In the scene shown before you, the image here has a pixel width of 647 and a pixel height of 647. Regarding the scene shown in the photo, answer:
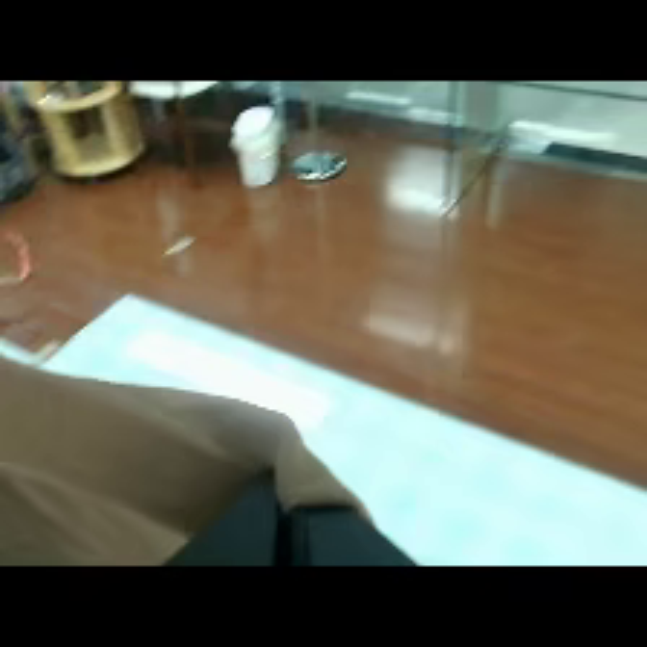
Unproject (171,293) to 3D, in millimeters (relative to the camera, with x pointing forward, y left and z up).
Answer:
(1165, 192, 117)

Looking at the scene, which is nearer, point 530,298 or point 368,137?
point 530,298

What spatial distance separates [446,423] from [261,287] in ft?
1.370

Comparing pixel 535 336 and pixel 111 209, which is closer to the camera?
pixel 535 336

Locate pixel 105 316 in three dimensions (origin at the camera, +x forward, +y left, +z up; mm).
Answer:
(1133, 300, 74)

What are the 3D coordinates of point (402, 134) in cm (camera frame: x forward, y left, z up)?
(148.2, -27.3, 50.4)

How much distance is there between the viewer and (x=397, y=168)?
4.535 feet

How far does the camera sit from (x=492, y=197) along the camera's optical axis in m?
1.271

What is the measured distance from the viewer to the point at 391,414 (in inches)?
36.27

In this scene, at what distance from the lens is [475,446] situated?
87.0 cm

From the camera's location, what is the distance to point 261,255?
3.997 ft

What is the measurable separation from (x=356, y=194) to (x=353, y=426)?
0.595 meters

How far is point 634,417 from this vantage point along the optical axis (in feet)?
2.884

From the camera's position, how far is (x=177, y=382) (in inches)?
39.55

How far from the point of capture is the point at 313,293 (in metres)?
1.126

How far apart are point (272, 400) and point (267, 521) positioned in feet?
2.653

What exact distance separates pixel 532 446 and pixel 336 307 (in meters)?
0.385

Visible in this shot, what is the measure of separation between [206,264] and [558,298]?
60.6 cm

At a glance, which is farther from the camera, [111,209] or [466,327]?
[111,209]

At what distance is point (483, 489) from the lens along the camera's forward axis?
82.3cm

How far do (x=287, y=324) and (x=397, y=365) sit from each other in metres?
0.196
